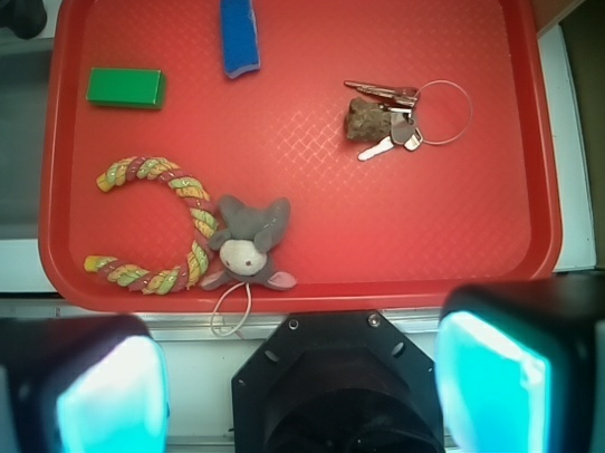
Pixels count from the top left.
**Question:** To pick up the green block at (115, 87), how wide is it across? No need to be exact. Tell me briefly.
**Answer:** The green block at (115, 87) has a width of 31 mm.

